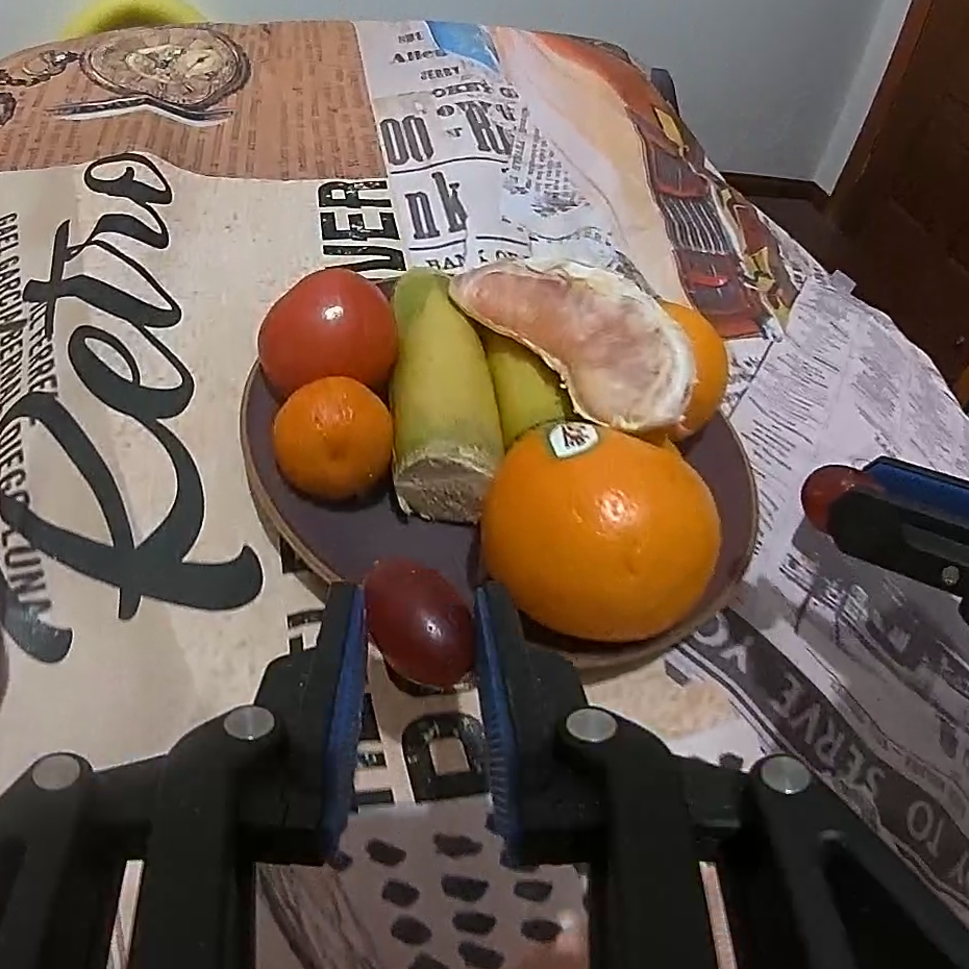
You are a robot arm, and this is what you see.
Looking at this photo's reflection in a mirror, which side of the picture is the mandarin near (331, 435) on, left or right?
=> Right.
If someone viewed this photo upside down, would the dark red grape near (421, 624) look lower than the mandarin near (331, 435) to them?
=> No.
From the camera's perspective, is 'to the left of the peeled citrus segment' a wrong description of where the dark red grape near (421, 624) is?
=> No.
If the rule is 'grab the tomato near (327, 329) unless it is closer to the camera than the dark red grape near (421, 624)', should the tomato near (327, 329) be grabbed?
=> Yes.
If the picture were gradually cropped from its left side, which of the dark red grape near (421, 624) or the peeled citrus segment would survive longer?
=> The peeled citrus segment.
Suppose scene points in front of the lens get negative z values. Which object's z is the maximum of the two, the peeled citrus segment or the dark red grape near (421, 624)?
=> The dark red grape.
